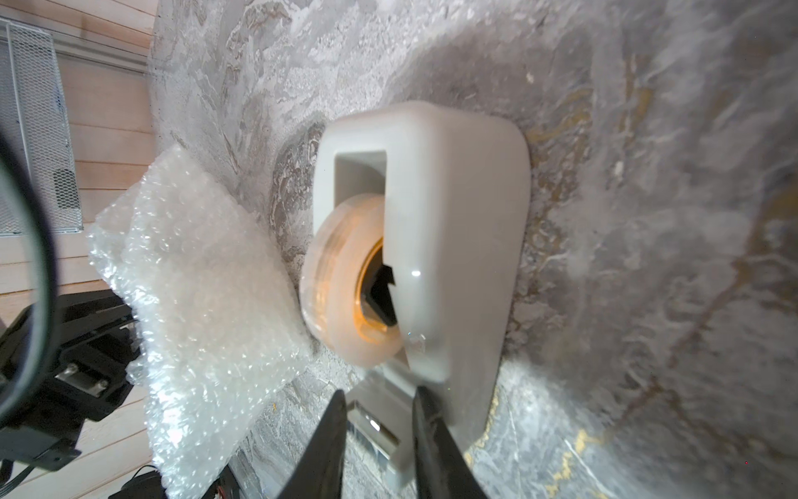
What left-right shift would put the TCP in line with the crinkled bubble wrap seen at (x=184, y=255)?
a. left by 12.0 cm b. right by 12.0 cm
a
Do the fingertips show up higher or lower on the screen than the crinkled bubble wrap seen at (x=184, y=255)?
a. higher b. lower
b
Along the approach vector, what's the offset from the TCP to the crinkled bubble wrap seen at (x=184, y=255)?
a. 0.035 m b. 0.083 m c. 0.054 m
b
